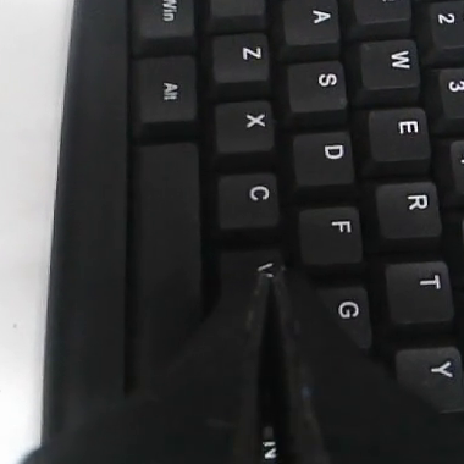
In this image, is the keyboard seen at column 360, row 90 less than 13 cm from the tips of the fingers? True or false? true
